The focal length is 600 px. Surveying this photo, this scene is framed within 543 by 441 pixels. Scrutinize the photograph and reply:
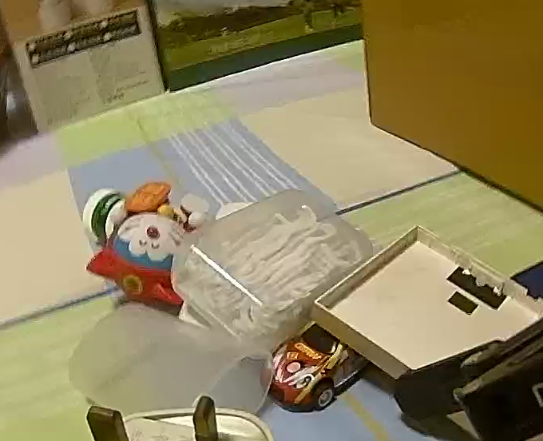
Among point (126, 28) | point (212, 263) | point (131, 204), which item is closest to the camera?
point (212, 263)

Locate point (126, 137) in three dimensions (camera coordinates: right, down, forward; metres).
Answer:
(-0.116, -0.070, 0.477)

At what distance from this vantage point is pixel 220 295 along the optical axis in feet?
0.768

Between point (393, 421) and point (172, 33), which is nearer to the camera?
point (393, 421)

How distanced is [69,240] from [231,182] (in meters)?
0.111

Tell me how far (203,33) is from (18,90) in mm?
180

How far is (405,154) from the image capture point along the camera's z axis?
40.8 cm

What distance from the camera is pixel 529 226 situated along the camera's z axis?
0.324m

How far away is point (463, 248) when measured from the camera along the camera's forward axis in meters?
0.312

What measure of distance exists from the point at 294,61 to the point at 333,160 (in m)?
0.233

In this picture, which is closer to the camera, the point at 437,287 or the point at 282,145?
the point at 437,287

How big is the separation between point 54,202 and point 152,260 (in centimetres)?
15.5

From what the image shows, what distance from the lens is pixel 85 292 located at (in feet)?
0.997

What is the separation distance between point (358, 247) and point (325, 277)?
33 mm

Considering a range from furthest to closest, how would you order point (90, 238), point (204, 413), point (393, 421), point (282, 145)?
1. point (282, 145)
2. point (90, 238)
3. point (393, 421)
4. point (204, 413)

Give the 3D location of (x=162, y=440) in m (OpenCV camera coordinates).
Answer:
(-0.027, 0.055, 0.141)

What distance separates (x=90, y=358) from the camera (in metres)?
0.254

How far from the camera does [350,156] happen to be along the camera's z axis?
0.409m

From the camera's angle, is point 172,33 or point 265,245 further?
point 172,33

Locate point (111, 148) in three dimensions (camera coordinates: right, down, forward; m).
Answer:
(-0.125, -0.059, 0.460)

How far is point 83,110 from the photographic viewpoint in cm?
52.5

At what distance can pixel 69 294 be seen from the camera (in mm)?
305

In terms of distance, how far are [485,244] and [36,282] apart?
0.820 ft
